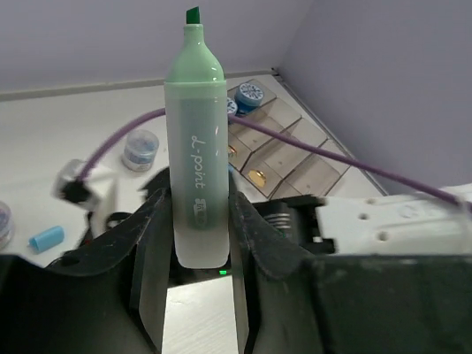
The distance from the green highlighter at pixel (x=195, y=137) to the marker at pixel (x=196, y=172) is 0.5 inches.
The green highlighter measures 0.9 inches across.
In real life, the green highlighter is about 4.1 inches long.
